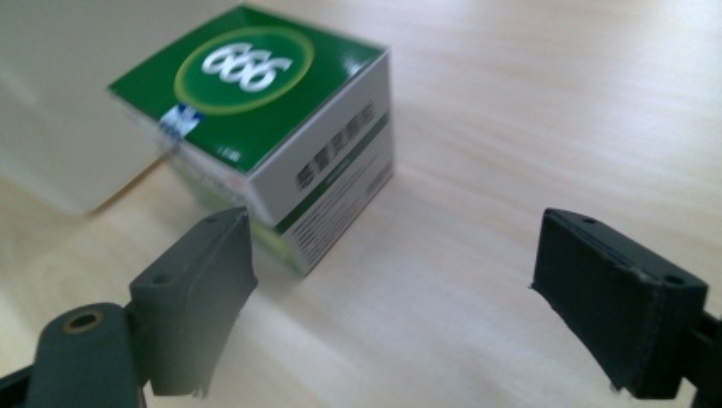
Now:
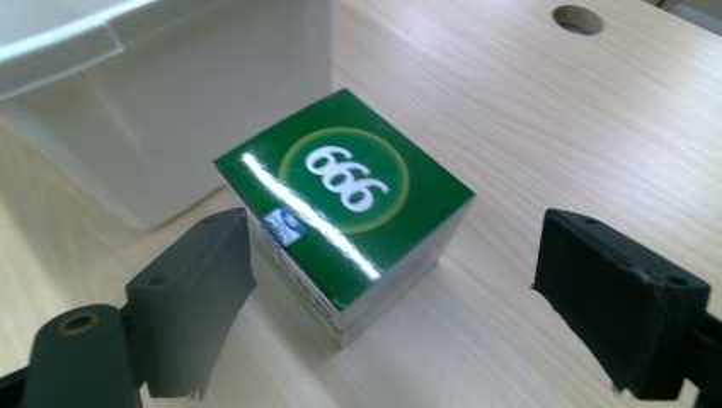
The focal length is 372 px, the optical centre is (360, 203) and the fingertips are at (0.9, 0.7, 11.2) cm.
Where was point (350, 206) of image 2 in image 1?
[250, 86]
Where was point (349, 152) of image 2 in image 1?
[250, 43]
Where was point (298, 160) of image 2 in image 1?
[195, 67]
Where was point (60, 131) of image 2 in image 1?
out of view
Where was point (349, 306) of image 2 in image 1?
[257, 167]
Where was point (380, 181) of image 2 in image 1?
[283, 58]
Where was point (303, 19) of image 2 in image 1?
out of view
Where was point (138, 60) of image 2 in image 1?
out of view
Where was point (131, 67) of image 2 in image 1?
out of view
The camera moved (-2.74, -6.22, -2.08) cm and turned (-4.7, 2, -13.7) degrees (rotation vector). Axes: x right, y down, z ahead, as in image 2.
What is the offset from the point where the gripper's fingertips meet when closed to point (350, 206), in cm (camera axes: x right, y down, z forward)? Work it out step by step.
Match in image 1: (250, 86)
Lens distortion: small
Without the rotation = (250, 86) rotated by (4.7, -2, 13.7) degrees = (268, 25)
Disparity in y = 25 - 206 = -181 px
Pixels from centre = 25 - 203 = -178 px
Depth = (focal length * move down - pixels from centre * move ahead) / disparity = (372 * (-6.22) - (-178) * (-2.08)) / (-181) = (-2313.84 - 370.24) / (-181) = -2684.08 / (-181) = 14.8 cm
Right of the camera = (x - centre x) * depth / focal length = (350 - 360) * 14.8 / 372 = -0.4 cm
Down from the camera = (y - centre y) * depth / focal length = (206 - 203) * 14.8 / 372 = 0.1 cm
Offset = (right, down, depth) - fingertips = (-0.4, 0.1, 14.8) - (0.9, 0.7, 11.2) = (-1.3, -0.6, 3.6) cm
Would closing now pinch that exact spot? no
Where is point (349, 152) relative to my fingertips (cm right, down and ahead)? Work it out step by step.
Match in image 1: (250, 43)
Lens distortion: small
Without the rotation = (250, 43) rotated by (4.7, -2, 13.7) degrees = (278, -21)
Disparity in y = -21 - 152 = -173 px
Pixels from centre = -21 - 203 = -224 px
Depth = (focal length * move down - pixels from centre * move ahead) / disparity = (372 * (-6.22) - (-224) * (-2.08)) / (-173) = (-2313.84 - 465.92) / (-173) = -2779.76 / (-173) = 16.1 cm
Right of the camera = (x - centre x) * depth / focal length = (349 - 360) * 16.1 / 372 = -0.5 cm
Down from the camera = (y - centre y) * depth / focal length = (152 - 203) * 16.1 / 372 = -2.2 cm
Offset = (right, down, depth) - fingertips = (-0.5, -2.2, 16.1) - (0.9, 0.7, 11.2) = (-1.4, -2.9, 4.9) cm
Would closing now pinch that exact spot? no
